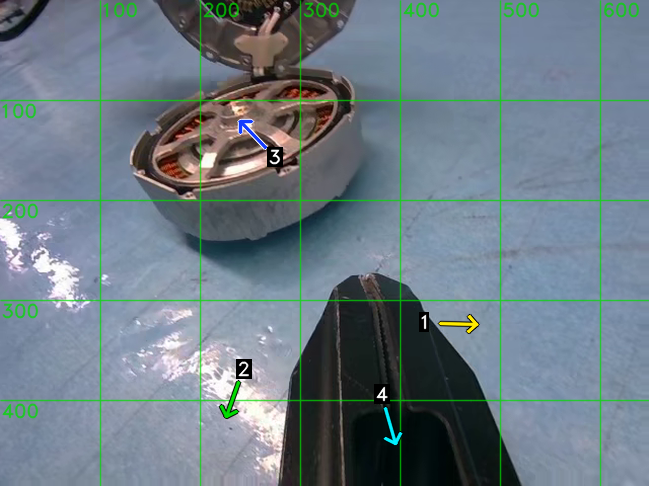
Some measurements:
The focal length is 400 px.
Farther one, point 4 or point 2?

Point 2

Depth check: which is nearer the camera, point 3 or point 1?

Point 1

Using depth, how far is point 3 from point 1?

12.0 cm

